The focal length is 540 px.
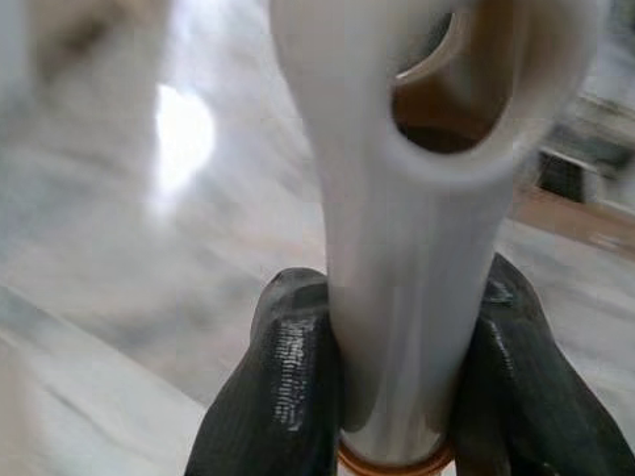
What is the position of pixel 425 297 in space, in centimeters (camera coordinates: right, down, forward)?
(1.3, 0.7, 6.5)

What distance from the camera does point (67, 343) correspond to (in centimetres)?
91.0

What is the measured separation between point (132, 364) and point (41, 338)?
152mm

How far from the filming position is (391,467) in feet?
0.29

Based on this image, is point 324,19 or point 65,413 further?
point 65,413

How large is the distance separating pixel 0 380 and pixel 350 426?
3.070 feet

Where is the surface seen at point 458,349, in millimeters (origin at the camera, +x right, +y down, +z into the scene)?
(19, 15, 72)

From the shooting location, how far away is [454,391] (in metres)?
0.08

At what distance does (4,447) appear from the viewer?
0.81 meters

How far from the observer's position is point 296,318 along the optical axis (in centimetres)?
7.4

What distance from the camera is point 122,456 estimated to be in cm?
81.8

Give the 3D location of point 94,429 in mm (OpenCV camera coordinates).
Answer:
(-344, 296, 835)

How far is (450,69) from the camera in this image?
6.6 centimetres

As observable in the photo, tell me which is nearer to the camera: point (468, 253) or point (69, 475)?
point (468, 253)

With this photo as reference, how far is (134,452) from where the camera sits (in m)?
0.82

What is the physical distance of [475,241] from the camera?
0.204 feet

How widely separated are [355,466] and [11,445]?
2.942 feet

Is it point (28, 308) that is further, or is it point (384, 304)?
point (28, 308)

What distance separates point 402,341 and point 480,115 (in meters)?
0.03

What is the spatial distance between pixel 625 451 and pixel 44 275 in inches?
42.08
